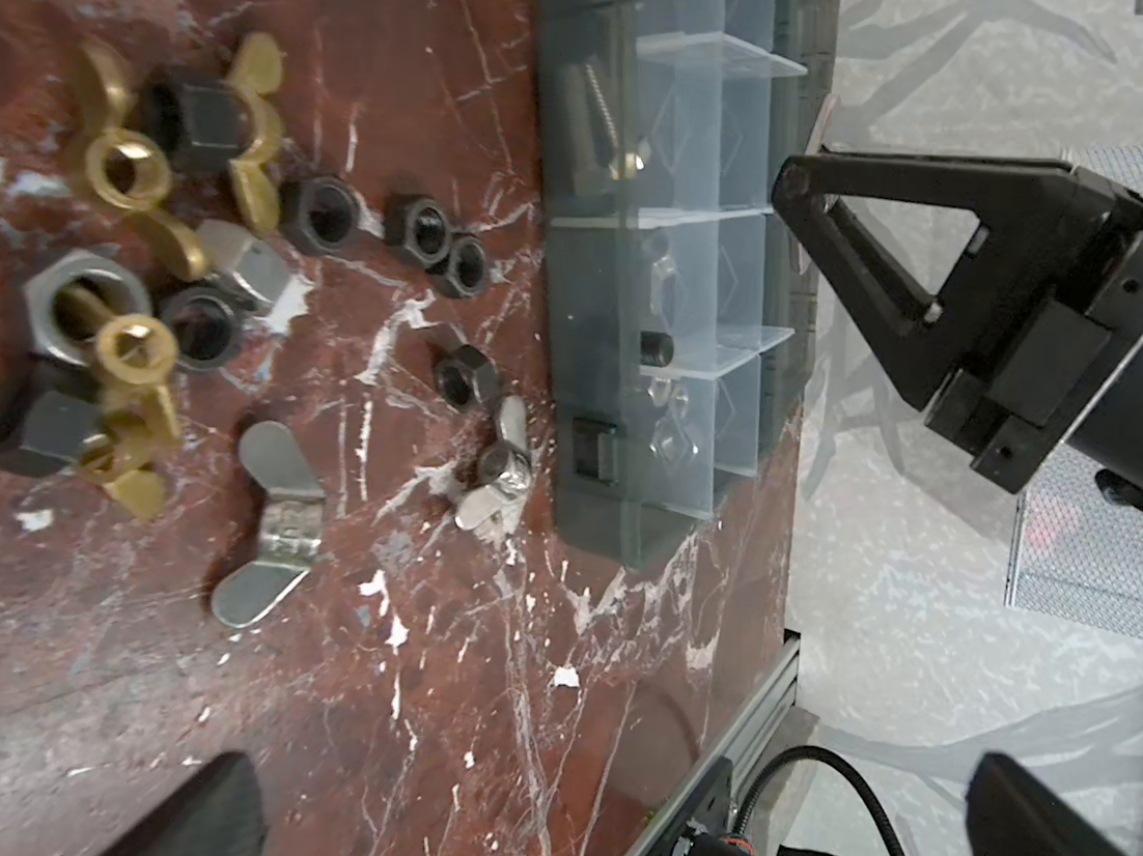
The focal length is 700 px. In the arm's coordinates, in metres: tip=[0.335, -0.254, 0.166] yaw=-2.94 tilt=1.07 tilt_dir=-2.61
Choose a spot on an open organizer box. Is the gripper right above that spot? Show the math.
Open organizer box: pixel (588, 209)
Going straight down, the gripper lands at: (80, 564)
Gap right in the image: about 0.180 m
Gap up in the image: about 0.087 m
Image right, in the arm's axes = (cos(yaw), sin(yaw)) = (cos(-2.94), sin(-2.94)) = (-0.980, -0.200)
Image up, in the arm's axes = (-sin(yaw), cos(yaw)) = (0.200, -0.980)
Move = gap right * image right + gap up * image up = 0.180 * (-0.980, -0.200) + 0.087 * (0.200, -0.980) = (-0.159, -0.121) m
Target = tip + move = (0.335, -0.254) + (-0.159, -0.121) = (0.176, -0.375) m
Length of the move = sqrt((-0.159)^2 + (-0.121)^2) = 0.200 m
Lined up (within 0.02 m)? 0.200 >= 0.02, so no
